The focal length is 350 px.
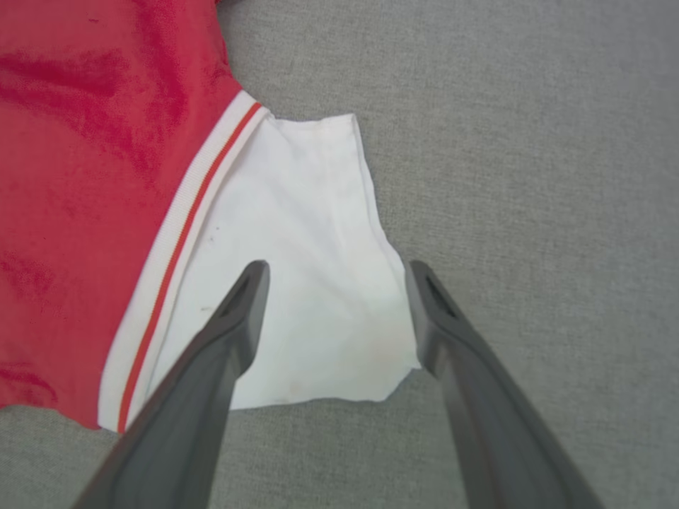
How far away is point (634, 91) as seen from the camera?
0.676 feet

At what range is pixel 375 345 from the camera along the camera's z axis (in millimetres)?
155

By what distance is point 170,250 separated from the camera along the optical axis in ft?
0.510

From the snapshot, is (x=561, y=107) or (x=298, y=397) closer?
(x=298, y=397)

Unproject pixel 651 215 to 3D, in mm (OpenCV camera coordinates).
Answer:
(167, -21, 183)

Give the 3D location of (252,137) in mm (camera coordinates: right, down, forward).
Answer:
(-42, -57, 168)

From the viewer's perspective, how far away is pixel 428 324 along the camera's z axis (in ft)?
0.281

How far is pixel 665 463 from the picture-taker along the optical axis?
0.499ft

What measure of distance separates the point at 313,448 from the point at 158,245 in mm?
114

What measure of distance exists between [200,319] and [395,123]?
13.9 centimetres

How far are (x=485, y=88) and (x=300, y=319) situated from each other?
0.539 ft

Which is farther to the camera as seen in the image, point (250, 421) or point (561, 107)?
point (561, 107)

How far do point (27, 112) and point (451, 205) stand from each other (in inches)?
8.92

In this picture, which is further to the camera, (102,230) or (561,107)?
(561,107)

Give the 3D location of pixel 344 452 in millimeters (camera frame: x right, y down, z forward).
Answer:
(2, 86, 149)

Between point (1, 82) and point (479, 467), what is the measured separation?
268 mm

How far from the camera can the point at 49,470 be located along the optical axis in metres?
0.143

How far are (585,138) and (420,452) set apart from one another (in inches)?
7.37

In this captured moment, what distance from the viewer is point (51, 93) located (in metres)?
0.173

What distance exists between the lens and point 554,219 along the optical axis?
17.6 cm

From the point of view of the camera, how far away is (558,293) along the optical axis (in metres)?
0.167
